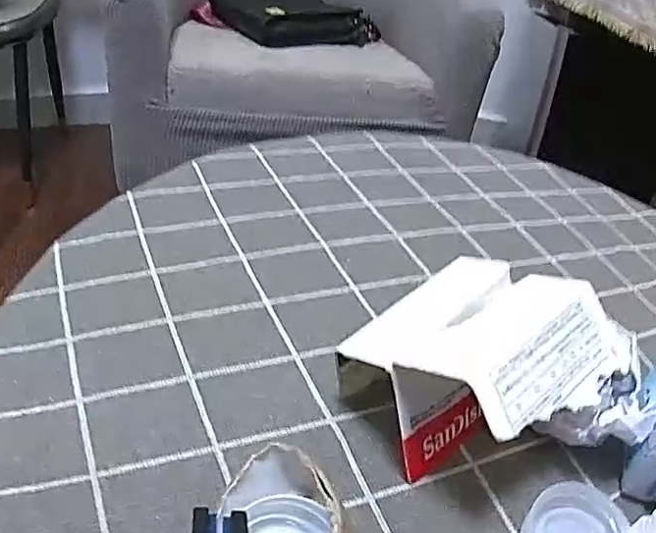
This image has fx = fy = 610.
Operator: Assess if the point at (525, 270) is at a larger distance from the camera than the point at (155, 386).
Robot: Yes.
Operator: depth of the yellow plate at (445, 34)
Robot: There isn't a yellow plate in this view.
